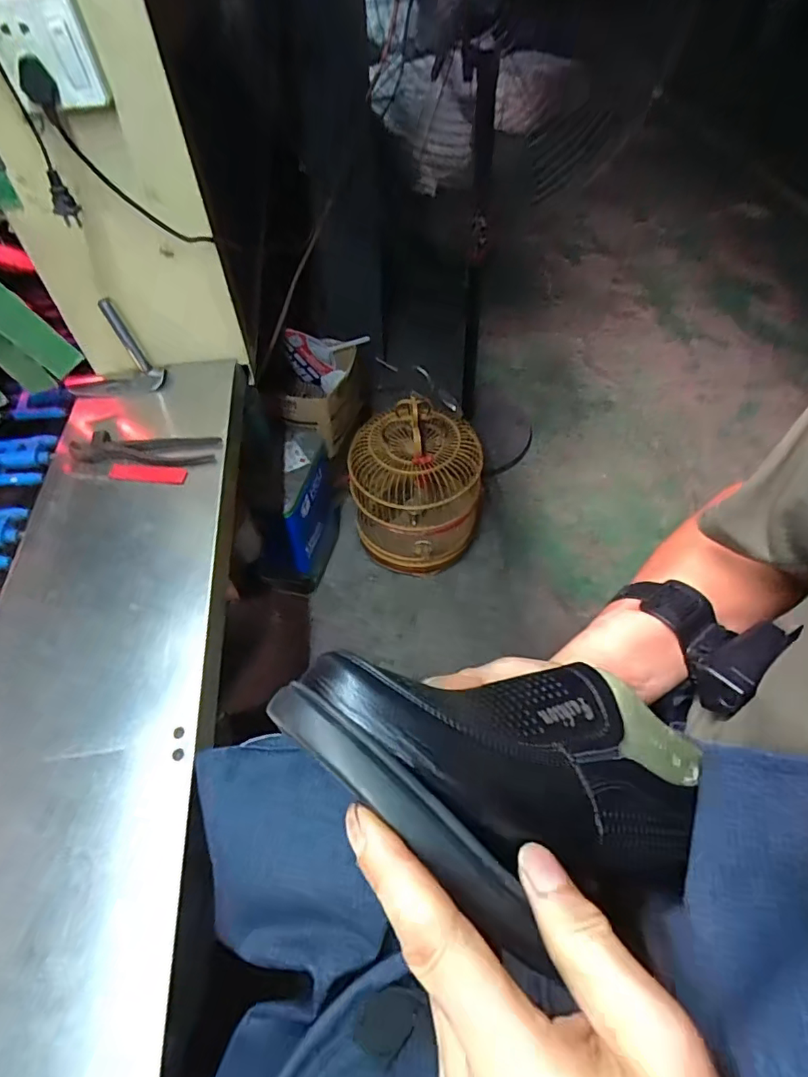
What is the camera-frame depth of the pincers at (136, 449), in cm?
70.2
